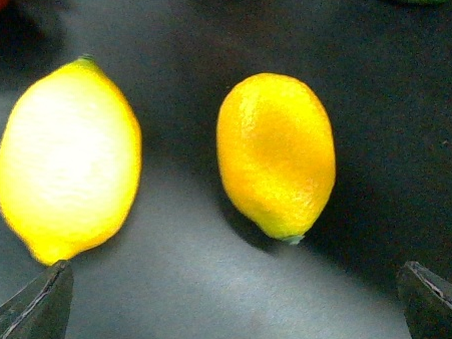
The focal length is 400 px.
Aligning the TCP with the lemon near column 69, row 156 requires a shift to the left.
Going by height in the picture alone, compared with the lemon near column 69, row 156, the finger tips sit lower.
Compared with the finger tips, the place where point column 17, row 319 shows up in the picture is lower.
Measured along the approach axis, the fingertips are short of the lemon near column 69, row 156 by 0.067m.
